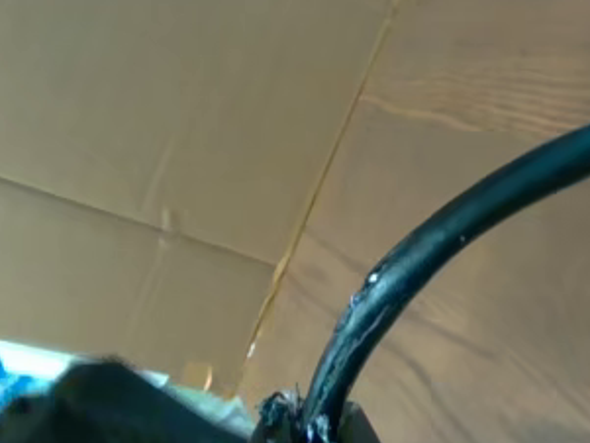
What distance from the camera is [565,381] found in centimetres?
45.5

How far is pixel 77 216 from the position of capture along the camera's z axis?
0.807 m

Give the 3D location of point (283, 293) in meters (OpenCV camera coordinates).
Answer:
(-0.017, 0.102, 0.904)

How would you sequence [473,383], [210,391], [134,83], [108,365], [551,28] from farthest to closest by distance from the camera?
[210,391], [134,83], [551,28], [473,383], [108,365]

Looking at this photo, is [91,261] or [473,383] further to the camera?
[91,261]

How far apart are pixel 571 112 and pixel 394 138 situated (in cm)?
26.2

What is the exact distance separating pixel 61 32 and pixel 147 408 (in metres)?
0.674

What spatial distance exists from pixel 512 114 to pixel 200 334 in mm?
527

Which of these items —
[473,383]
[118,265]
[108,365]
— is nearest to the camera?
[108,365]

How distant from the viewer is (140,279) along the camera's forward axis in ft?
2.803

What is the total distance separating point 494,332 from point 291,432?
1.584 feet

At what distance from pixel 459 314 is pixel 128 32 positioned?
0.509 metres

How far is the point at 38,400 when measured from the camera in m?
0.183

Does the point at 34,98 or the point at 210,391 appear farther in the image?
the point at 210,391

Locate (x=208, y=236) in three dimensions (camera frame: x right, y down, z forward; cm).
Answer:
(-11.8, 2.0, 87.0)

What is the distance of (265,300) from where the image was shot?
0.924 metres

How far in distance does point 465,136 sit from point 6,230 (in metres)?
0.554

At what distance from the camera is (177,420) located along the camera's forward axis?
17.2 cm

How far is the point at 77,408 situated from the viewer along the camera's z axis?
17.7cm

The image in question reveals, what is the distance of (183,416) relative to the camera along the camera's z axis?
0.567ft

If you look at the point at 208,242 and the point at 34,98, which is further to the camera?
the point at 208,242

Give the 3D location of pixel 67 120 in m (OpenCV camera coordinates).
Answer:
(-0.276, -0.122, 0.773)

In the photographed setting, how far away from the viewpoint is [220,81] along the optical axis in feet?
2.699
